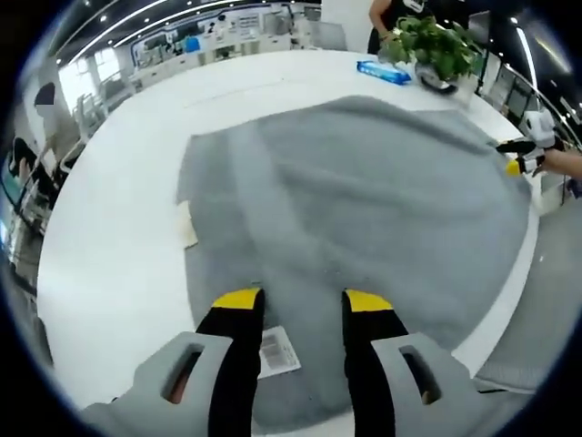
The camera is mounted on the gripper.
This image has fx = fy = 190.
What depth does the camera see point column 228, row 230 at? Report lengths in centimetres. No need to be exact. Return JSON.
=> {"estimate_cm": 15}
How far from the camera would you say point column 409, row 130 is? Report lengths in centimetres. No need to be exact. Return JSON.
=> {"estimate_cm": 25}
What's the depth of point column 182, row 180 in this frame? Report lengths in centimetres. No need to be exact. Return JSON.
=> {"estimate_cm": 19}
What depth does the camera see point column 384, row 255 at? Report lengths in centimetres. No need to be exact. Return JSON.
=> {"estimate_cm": 14}
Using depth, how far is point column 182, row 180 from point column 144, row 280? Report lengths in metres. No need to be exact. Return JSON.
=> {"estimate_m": 0.12}
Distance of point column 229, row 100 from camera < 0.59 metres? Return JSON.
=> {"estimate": true}
